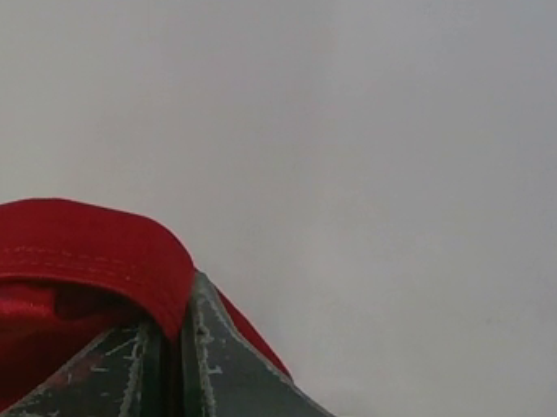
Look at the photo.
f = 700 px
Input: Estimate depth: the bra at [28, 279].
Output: It's about 112 millimetres away.
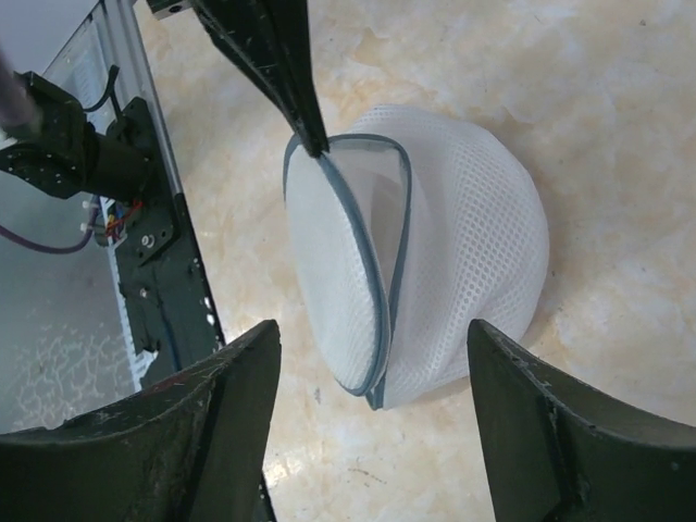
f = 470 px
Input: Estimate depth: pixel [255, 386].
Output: It's about 117 millimetres away.
